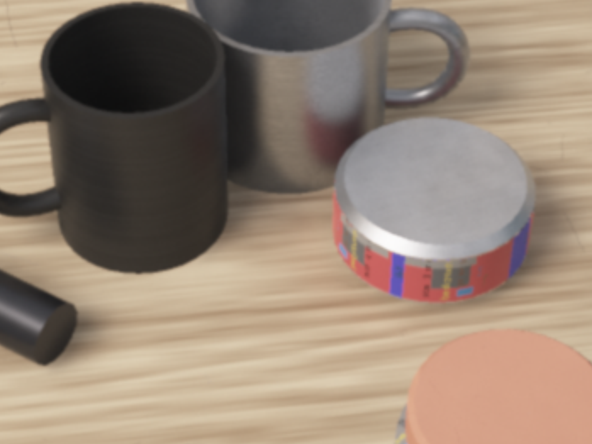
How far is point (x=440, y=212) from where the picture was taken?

About 69.2 cm.

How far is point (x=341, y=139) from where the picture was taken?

About 73.4 cm.

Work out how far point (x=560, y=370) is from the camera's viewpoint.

About 53.7 cm.

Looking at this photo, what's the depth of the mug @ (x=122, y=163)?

About 66.9 cm.

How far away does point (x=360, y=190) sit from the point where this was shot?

About 70.1 cm.

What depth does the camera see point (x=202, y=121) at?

About 67.1 cm.

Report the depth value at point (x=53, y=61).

About 68.8 cm.

